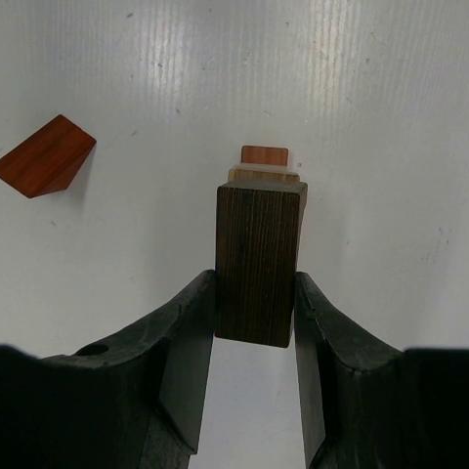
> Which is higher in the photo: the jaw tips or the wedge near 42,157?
The wedge near 42,157
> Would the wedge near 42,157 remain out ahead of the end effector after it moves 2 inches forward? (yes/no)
Yes
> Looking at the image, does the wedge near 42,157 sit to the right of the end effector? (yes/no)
No
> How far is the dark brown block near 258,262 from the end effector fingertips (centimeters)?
1.0 centimeters
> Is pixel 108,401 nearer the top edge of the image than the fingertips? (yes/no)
No
